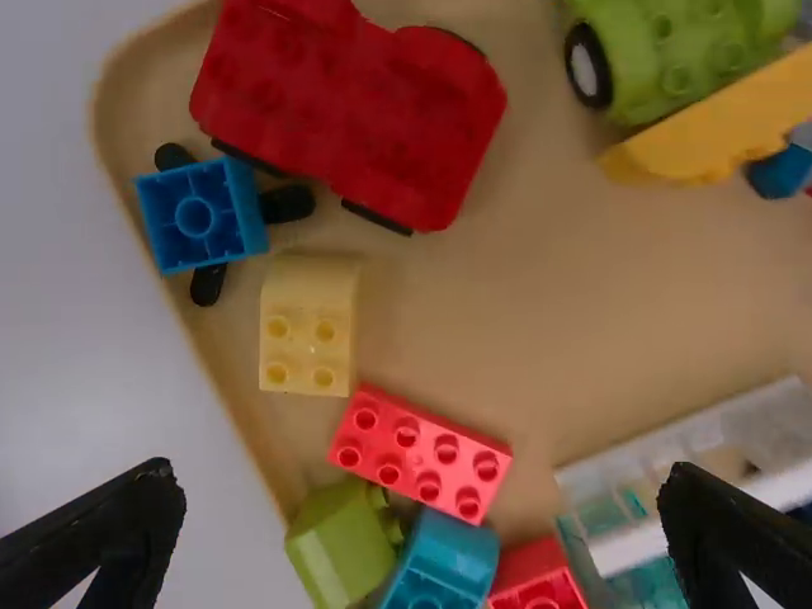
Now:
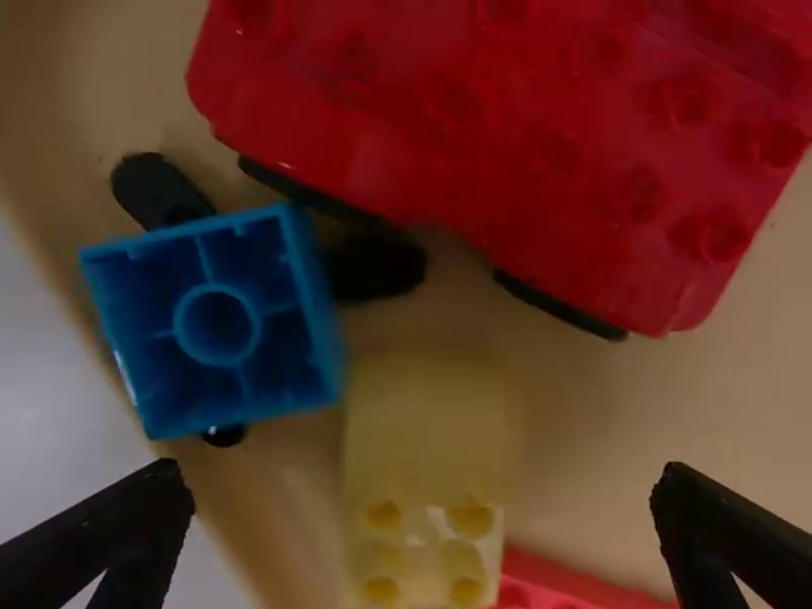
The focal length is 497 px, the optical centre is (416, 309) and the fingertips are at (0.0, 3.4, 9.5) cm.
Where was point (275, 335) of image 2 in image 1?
[224, 224]
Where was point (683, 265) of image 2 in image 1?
[433, 194]
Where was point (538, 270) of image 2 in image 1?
[358, 194]
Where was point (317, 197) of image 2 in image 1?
[248, 157]
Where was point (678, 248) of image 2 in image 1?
[429, 185]
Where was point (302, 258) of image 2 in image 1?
[235, 184]
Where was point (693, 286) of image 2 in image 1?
[440, 205]
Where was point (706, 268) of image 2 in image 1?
[446, 196]
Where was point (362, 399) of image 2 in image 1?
[274, 270]
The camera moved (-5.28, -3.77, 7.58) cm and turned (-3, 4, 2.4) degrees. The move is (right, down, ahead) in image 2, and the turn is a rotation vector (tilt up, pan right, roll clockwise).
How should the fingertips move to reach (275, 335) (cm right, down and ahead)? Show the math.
Match in image 1: (224, 224)
Lens distortion: small
With the camera's turn undone = (224, 224) rotated by (3, -4, -2.4) degrees = (177, 203)
Parallax in y = 203 - 335 = -132 px
Pixels from centre = 203 - 309 = -106 px
Depth = (focal length · move down - pixels from centre · move ahead) / parallax = (497 · (-3.77) - (-106) · 7.58) / (-132) = (-1873.69 - (-803.48)) / (-132) = -1070.21 / (-132) = 8.1 cm
Right of the camera = (x - centre x) · depth / focal length = (275 - 416) · 8.1 / 497 = -2.3 cm
Down from the camera = (y - centre y) · depth / focal length = (335 - 309) · 8.1 / 497 = 0.4 cm
Offset = (right, down, depth) - fingertips = (-2.3, 0.4, 8.1) - (0.0, 3.4, 9.5) = (-2.3, -3.0, -1.4) cm
If I closed now, would that point be between the fingertips? no
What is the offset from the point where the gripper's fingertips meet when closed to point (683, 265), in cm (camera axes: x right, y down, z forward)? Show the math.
Match in image 1: (433, 194)
Lens distortion: small
With the camera's turn undone = (433, 194) rotated by (3, -4, -2.4) degrees = (393, 166)
Parallax in x = 393 - 683 = -290 px
Pixels from centre = 393 - 416 = -23 px
Depth = (focal length · move right - pixels from centre · move ahead) / parallax = (497 · (-5.28) - (-23) · 7.58) / (-290) = (-2624.16 - (-174.34)) / (-290) = -2449.82 / (-290) = 8.4 cm
Right of the camera = (x - centre x) · depth / focal length = (683 - 416) · 8.4 / 497 = 4.5 cm
Down from the camera = (y - centre y) · depth / focal length = (265 - 309) · 8.4 / 497 = -0.7 cm
Offset = (right, down, depth) - fingertips = (4.5, -0.7, 8.4) - (0.0, 3.4, 9.5) = (4.5, -4.1, -1.1) cm
If I closed now, would that point be between the fingertips? no
